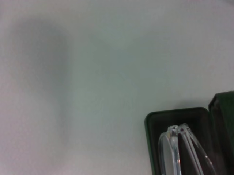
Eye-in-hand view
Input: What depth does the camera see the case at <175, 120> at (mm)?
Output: Measured from the camera, the case at <175, 120> is 220 mm away.
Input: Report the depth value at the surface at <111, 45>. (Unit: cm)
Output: The surface at <111, 45> lies at roughly 27 cm from the camera.
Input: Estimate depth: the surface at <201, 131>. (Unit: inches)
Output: The distance between the lens and the surface at <201, 131> is 9 in.
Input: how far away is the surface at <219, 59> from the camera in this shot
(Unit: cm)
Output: Measured from the camera, the surface at <219, 59> is 26 cm away.
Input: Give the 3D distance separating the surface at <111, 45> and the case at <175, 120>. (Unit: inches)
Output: The distance of the surface at <111, 45> from the case at <175, 120> is about 5 in.
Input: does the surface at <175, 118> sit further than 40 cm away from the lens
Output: no
